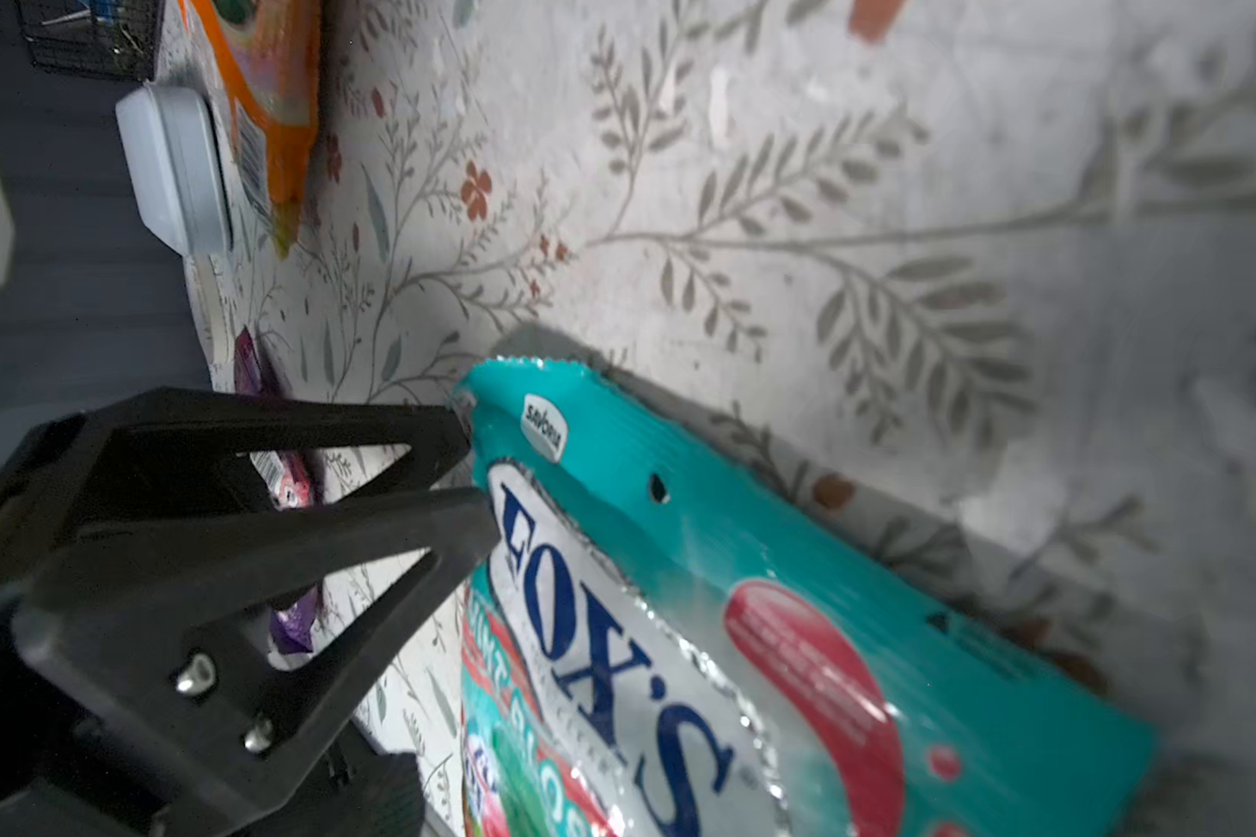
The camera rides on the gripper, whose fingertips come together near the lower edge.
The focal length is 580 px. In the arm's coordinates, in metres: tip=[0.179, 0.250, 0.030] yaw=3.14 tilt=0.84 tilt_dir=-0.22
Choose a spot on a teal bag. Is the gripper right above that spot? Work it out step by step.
Teal bag: at (818, 786)
Spot straight below the gripper: (647, 773)
Gap right in the image ~ 0.028 m
Gap up in the image ~ 0.016 m (measured parallel to the ground, though from here the point appears below the landing spot)
Image right, in the arm's axes = (cos(yaw), sin(yaw)) = (cos(3.14), sin(3.14)) = (-1.000, 0.002)
Image up, in the arm's axes = (-sin(yaw), cos(yaw)) = (-0.002, -1.000)
Move = gap right * image right + gap up * image up = 0.028 * (-1.000, 0.002) + 0.016 * (-0.002, -1.000) = (-0.028, -0.016) m
Target = tip + move = (0.179, 0.250) + (-0.028, -0.016) = (0.151, 0.234) m
Distance to move = sqrt((-0.028)**2 + (-0.016)**2) = 0.032 m
Lined up (within 0.02 m)? 0.032 >= 0.02, so no
